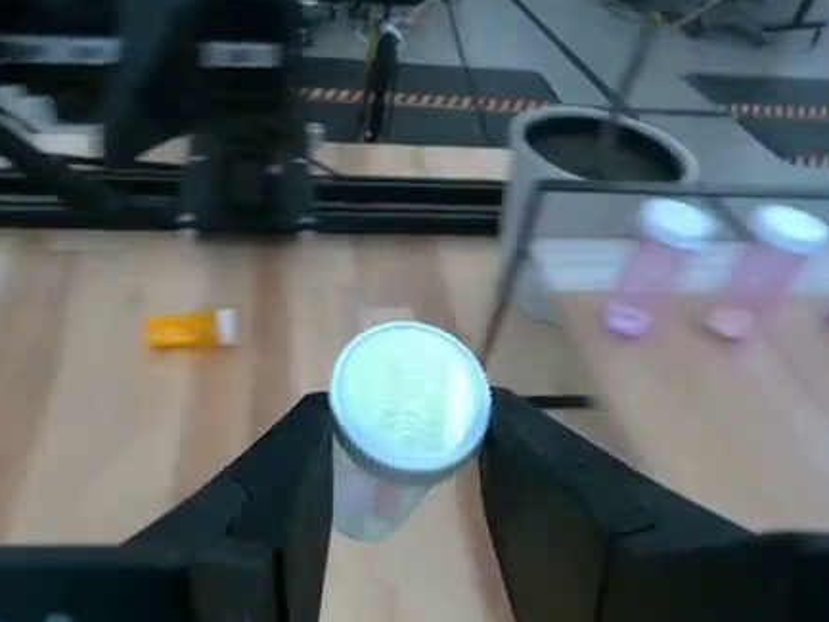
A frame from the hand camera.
Distance (the cap @ column 412, row 387, the pink medicine bottle @ column 674, row 224): 20.6 centimetres
estimated width of the cap @ column 412, row 387: 2.4 centimetres
depth reading for the pink medicine bottle @ column 674, row 224: 25.1 centimetres
the cap @ column 412, row 387 depth value: 9.3 centimetres
